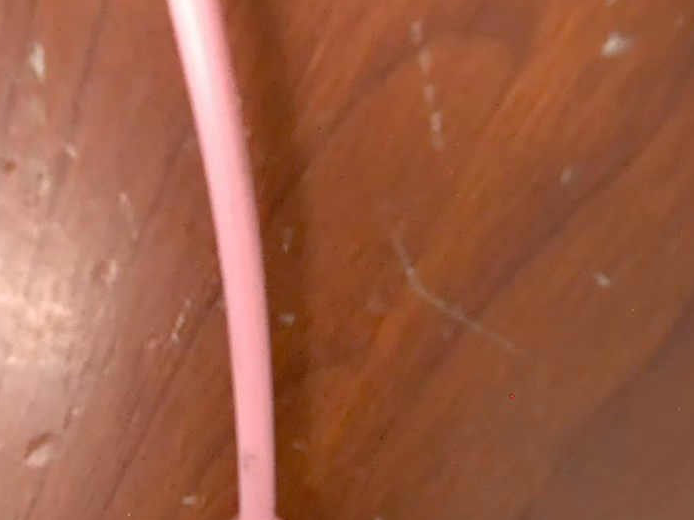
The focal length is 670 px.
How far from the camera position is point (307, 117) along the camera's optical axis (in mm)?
69

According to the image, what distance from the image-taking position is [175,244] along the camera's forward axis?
0.071 meters

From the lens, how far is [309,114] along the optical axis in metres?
0.069

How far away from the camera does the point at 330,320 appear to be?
7.6 cm

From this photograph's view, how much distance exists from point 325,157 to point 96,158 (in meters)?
0.024

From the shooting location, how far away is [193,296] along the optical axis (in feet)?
0.241

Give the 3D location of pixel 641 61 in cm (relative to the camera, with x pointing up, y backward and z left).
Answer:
(1.8, -7.1, -2.8)

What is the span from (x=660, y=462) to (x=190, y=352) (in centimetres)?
5.8

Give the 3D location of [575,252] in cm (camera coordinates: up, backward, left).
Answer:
(0.1, -7.7, -2.4)

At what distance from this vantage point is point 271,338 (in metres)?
0.076

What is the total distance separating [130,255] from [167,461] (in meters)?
0.026

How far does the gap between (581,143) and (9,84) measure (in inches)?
2.29

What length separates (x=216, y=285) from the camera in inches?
2.89

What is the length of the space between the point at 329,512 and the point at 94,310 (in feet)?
0.125

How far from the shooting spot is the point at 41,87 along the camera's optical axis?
6.5 cm

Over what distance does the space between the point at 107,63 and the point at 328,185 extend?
0.99 inches

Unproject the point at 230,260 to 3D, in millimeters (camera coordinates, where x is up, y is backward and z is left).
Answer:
(0, -69, 13)

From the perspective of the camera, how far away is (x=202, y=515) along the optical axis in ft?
0.273
